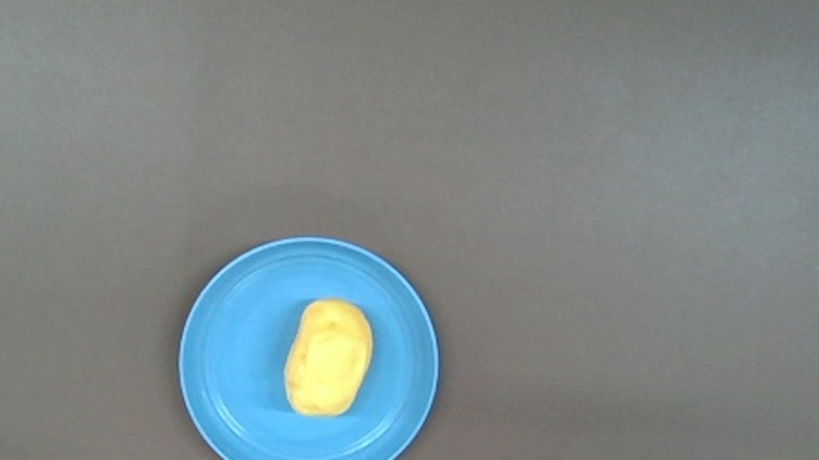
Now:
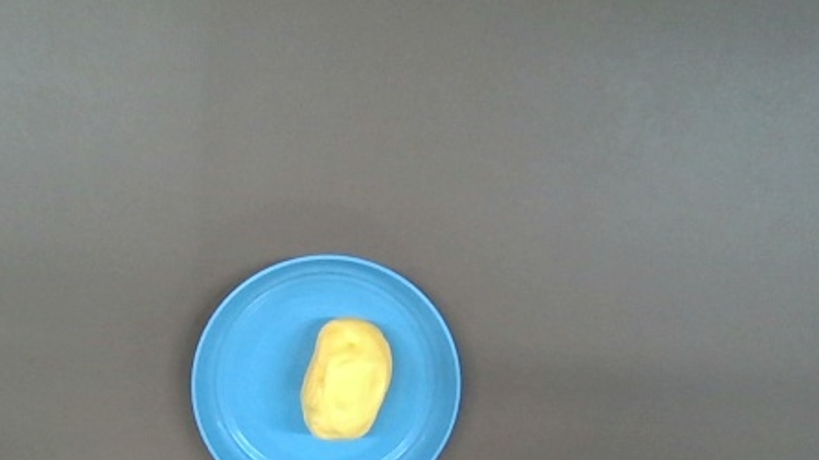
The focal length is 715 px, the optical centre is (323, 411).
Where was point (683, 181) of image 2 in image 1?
[656, 176]
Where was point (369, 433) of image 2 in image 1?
[349, 411]
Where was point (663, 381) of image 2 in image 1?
[635, 370]
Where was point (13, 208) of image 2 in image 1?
[14, 185]
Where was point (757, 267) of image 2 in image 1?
[726, 262]
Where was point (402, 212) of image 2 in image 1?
[386, 199]
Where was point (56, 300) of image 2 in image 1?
[51, 275]
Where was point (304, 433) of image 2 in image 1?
[287, 410]
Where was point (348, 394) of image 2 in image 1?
[329, 370]
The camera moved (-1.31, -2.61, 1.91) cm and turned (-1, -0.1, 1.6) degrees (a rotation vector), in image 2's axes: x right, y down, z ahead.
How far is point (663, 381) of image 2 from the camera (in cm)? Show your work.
Same point in image 1: (635, 370)
Lens distortion: small
Without the rotation = (635, 370) rotated by (1, 0.1, -1.6) degrees = (635, 349)
Disparity in y = 349 - 381 = -32 px
Pixels from centre = 349 - 411 = -62 px
Depth = (focal length * move down - pixels from centre * move ahead) / disparity = (715 * (-2.61) - (-62) * 1.91) / (-32) = (-1866.15 - (-118.42)) / (-32) = -1747.73 / (-32) = 54.6 cm
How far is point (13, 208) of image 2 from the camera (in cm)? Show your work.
Same point in image 1: (14, 185)
Lens distortion: small
Without the rotation = (14, 185) rotated by (1, 0.1, -1.6) degrees = (7, 180)
Disparity in y = 180 - 208 = -28 px
Pixels from centre = 180 - 411 = -231 px
Depth = (focal length * move down - pixels from centre * move ahead) / disparity = (715 * (-2.61) - (-231) * 1.91) / (-28) = (-1866.15 - (-441.21)) / (-28) = -1424.94 / (-28) = 50.9 cm
